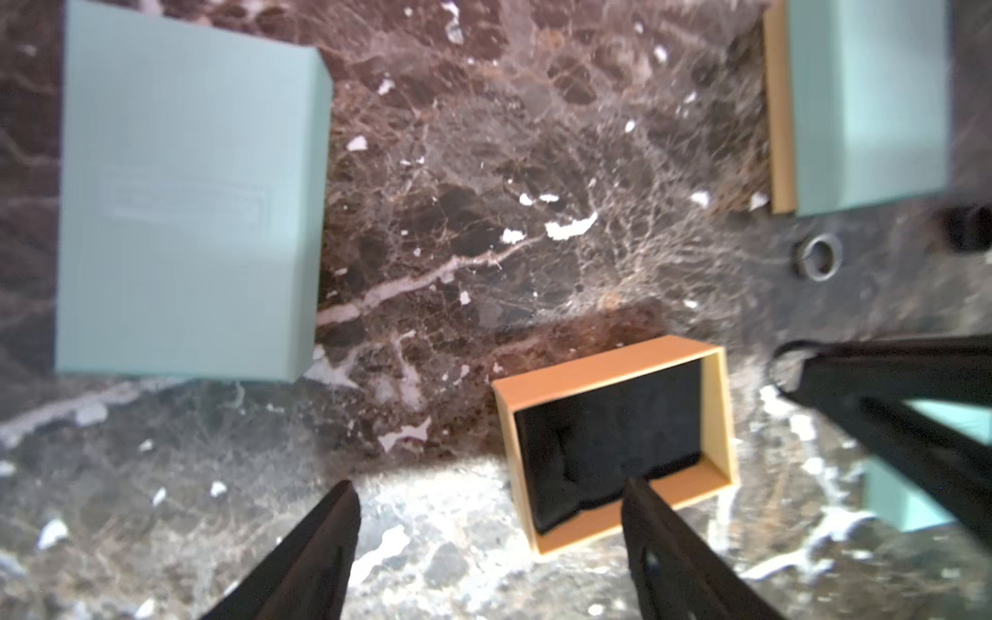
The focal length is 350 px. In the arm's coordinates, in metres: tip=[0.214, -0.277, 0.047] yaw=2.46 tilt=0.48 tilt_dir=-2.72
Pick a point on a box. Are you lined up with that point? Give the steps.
Box: pixel (601, 373)
Spot straight below the gripper: (465, 441)
Error right in the picture ≈ 0.043 m
Error up in the picture ≈ 0.027 m
Picture right, in the arm's axes = (cos(yaw), sin(yaw)) = (cos(2.46), sin(2.46)) = (-0.777, 0.630)
Picture up, in the arm's axes = (-sin(yaw), cos(yaw)) = (-0.630, -0.777)
Move = error right × picture right + error up × picture up = 0.043 × (-0.777, 0.630) + 0.027 × (-0.630, -0.777) = (-0.050, 0.006) m
Target = tip + move = (0.214, -0.277) + (-0.050, 0.006) = (0.164, -0.271) m
Distance to move = √((-0.050)² + 0.006²) = 0.050 m
Lined up (within 0.02 m)? 0.050 ≥ 0.02, so no
